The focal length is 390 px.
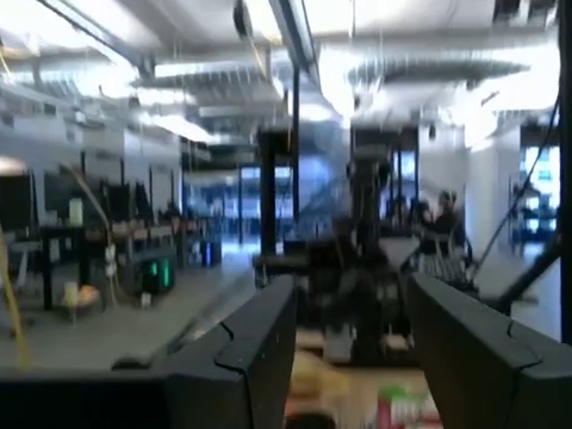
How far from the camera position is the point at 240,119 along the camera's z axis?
516.4cm

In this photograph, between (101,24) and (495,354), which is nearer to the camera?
(495,354)

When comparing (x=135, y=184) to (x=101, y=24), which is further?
(x=135, y=184)

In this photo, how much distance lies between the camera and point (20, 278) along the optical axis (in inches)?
142.56

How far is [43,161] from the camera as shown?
14.954 ft

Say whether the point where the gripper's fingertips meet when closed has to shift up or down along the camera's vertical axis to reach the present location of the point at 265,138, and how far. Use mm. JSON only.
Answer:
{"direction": "up", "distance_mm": 259}

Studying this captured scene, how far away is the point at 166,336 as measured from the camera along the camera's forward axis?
133.65 inches

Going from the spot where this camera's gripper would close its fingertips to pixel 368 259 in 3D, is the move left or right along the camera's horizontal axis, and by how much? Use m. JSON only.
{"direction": "right", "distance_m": 0.093}

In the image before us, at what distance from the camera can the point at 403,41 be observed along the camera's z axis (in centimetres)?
362.4

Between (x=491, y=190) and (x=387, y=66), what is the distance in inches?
76.59

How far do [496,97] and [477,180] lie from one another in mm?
954

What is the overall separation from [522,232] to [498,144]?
1064 millimetres

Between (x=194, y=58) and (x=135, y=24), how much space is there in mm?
618

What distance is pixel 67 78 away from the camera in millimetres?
4287

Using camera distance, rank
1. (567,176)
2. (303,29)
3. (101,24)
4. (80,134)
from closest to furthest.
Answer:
1. (567,176)
2. (303,29)
3. (101,24)
4. (80,134)

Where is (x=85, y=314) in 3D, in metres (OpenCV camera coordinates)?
(-2.063, 1.028, 4.097)

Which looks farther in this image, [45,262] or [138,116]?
[138,116]

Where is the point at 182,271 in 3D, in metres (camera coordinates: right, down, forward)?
(-1.416, 0.785, 5.440)

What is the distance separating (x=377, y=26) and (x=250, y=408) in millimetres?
3999

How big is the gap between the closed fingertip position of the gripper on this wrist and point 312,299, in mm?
376

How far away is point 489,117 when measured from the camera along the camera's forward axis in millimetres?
4323

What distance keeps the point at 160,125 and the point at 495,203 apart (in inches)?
170.56

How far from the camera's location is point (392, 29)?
355.1cm

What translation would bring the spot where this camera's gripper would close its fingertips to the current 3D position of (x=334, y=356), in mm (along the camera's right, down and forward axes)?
(70, 238, 582)

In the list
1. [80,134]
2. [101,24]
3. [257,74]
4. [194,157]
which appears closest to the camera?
[101,24]

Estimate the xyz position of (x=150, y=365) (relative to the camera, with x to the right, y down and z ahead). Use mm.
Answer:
(-229, 257, 670)

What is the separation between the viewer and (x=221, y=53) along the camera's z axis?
13.335 feet
